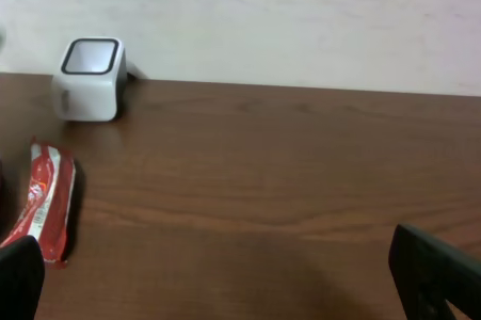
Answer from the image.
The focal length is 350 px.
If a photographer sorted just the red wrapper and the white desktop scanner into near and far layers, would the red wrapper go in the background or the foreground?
The foreground
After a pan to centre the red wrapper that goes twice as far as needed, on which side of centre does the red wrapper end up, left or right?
Right
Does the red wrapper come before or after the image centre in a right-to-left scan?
After
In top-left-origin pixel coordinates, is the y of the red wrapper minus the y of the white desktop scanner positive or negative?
Positive
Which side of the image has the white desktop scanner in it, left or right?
Left
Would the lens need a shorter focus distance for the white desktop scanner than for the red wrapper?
No
